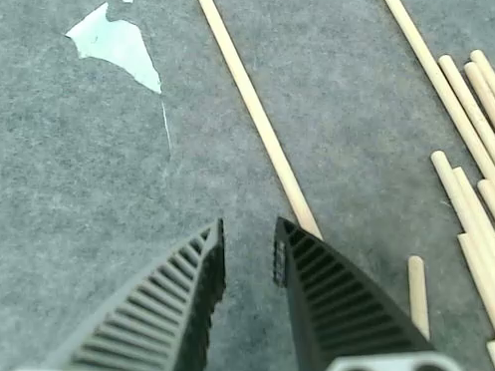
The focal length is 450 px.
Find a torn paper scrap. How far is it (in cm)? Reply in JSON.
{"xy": [119, 41], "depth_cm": 18.9}
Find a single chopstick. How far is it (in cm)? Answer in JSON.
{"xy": [253, 110], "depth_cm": 18.5}
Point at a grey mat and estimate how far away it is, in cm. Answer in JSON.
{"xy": [33, 180], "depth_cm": 16.4}
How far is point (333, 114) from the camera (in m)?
0.192
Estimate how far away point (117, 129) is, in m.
0.175
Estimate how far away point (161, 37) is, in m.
0.193
